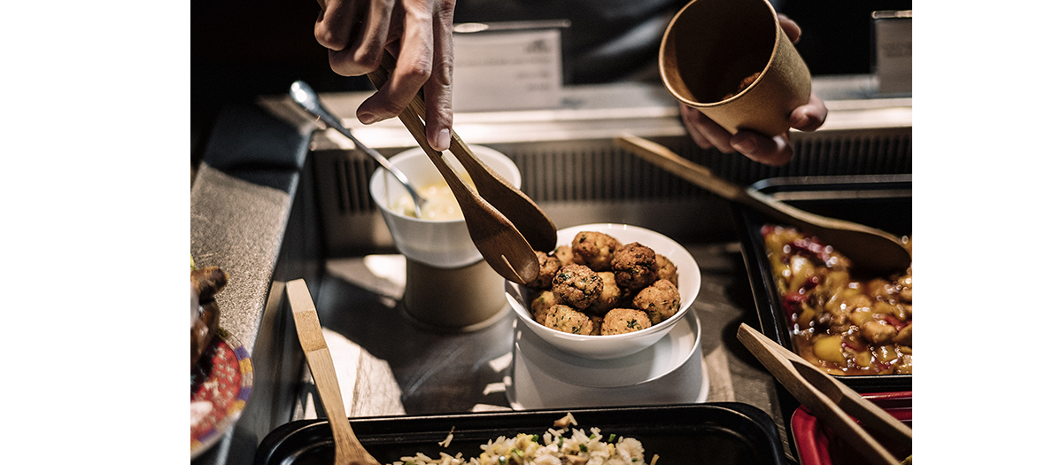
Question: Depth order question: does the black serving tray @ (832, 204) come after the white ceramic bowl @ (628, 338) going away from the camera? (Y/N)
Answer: Y

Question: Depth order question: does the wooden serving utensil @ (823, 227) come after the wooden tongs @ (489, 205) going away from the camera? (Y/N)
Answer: Y

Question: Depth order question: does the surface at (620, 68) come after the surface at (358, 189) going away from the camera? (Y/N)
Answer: Y

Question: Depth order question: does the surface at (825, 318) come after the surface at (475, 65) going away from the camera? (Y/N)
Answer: N

